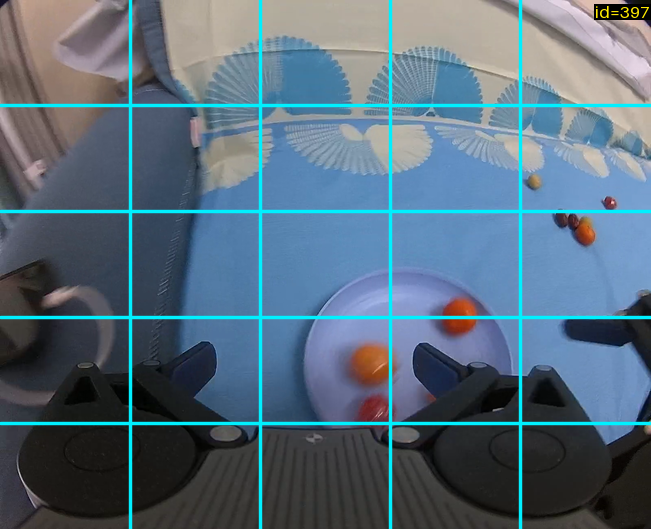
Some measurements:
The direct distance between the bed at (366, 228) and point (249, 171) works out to 23.0 cm.
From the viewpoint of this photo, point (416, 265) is 35.9 cm away.
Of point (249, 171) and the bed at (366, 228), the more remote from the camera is point (249, 171).
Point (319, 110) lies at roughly 51.3 cm from the camera.
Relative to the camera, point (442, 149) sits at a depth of 51.2 cm.
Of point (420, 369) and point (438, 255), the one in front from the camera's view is point (420, 369).
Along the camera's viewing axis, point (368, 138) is 52.6 cm out.
